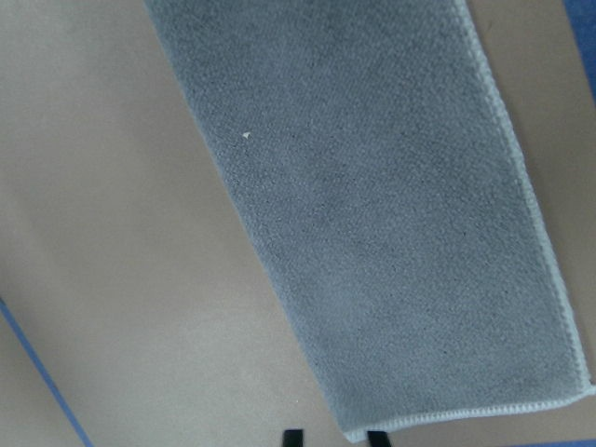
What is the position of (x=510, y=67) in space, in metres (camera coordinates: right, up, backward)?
(0.081, 0.059, -0.164)

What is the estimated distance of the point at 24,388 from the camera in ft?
1.164

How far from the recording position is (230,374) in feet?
0.898

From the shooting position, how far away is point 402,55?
173mm

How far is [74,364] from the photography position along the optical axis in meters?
0.328

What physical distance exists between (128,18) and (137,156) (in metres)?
0.071

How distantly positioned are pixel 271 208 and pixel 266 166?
0.022 meters

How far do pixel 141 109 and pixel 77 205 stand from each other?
0.084 m

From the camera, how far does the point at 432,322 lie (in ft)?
0.678

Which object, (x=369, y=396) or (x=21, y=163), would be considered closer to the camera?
(x=369, y=396)

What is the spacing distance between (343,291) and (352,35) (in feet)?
0.393

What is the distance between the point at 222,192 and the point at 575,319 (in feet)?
0.582

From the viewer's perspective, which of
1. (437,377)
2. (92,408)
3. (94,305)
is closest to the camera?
(437,377)

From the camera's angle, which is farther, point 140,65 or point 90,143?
point 90,143

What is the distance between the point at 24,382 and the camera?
0.352m

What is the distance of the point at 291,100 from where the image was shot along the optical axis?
0.640ft

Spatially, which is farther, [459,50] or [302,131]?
[302,131]

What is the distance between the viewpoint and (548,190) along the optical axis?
17.3 centimetres

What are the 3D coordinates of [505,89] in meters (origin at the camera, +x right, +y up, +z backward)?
(0.080, 0.051, -0.167)

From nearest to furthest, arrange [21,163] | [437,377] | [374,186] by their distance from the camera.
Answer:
[374,186]
[437,377]
[21,163]

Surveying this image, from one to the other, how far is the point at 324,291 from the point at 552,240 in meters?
0.106

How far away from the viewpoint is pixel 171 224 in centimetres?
25.1

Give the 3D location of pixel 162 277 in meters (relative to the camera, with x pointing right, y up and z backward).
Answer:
(-0.084, -0.035, -0.267)
